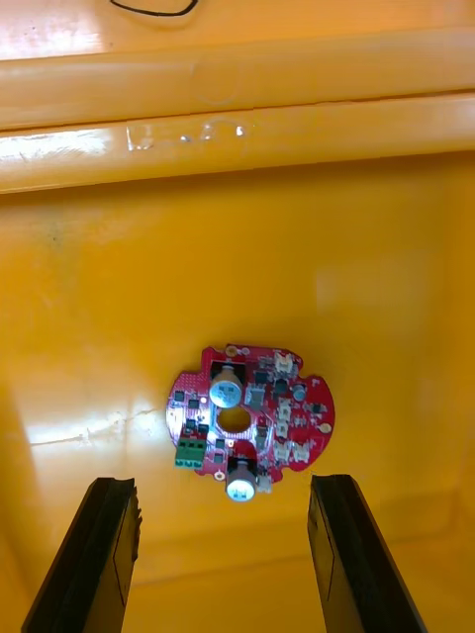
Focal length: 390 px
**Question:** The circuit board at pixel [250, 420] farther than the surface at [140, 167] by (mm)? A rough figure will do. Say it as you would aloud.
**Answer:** One hundred five millimetres.

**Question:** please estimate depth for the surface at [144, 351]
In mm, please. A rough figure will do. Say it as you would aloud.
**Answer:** One hundred ninety-eight millimetres.

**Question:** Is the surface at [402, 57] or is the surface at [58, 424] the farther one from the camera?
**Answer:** The surface at [58, 424].

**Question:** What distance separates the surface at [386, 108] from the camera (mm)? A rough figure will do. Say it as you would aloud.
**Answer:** One hundred seven millimetres.

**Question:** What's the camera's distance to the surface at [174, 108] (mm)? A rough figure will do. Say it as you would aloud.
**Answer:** One hundred two millimetres.

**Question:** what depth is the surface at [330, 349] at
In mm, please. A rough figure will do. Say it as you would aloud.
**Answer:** Two hundred ten millimetres.

